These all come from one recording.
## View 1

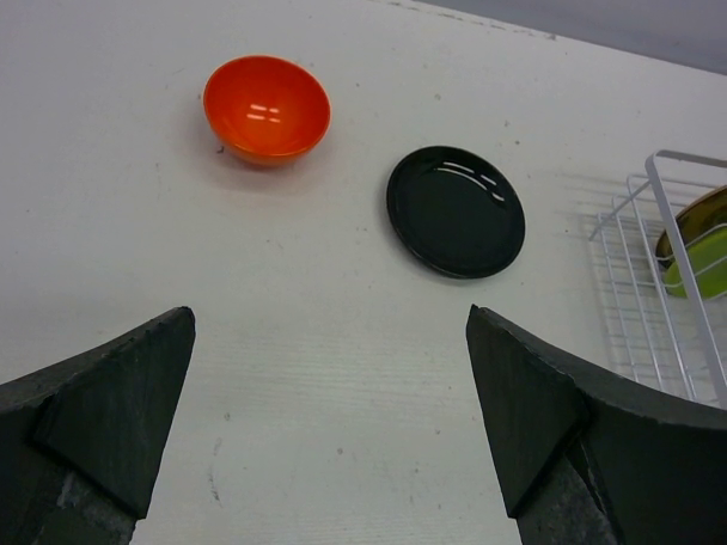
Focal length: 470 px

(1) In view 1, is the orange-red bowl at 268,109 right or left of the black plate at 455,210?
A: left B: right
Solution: A: left
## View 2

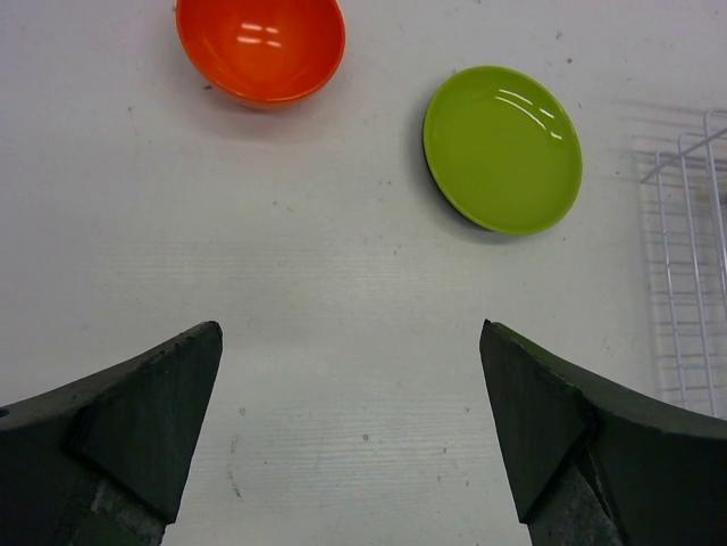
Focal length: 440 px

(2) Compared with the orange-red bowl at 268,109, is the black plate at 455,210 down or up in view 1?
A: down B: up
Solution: A: down
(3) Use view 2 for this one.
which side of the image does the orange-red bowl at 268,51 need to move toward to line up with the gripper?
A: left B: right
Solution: B: right
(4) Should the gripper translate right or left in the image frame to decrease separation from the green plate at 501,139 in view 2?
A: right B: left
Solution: A: right
